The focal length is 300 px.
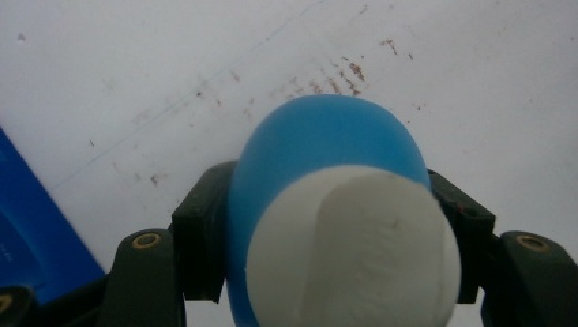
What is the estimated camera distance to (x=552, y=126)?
0.231 metres

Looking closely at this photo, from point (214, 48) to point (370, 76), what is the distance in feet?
0.406

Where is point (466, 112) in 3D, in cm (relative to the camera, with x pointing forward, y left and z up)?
(23.1, -14.0, 4.1)

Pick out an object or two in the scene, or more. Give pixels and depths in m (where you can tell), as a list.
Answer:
- white cap (355, 248): 0.057 m
- bottle (321, 146)
- sheet (137, 67): 0.232 m
- box (26, 230): 0.194 m

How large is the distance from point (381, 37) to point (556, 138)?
0.523ft

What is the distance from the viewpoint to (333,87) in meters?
0.231

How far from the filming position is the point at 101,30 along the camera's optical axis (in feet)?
0.763

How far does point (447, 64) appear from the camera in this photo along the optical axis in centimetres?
23.1

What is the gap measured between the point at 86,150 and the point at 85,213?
0.050 m

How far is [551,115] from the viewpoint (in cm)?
23.1

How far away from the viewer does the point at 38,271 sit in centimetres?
18.5

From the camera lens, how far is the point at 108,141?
23.3cm

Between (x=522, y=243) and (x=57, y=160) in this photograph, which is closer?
(x=522, y=243)

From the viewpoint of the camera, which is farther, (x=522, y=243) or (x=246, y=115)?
(x=246, y=115)

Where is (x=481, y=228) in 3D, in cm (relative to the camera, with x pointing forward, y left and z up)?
(7.4, -4.9, -1.6)

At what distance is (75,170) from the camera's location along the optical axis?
233 mm

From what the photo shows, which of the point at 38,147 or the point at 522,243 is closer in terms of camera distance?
the point at 522,243

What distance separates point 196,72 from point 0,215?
0.520 ft
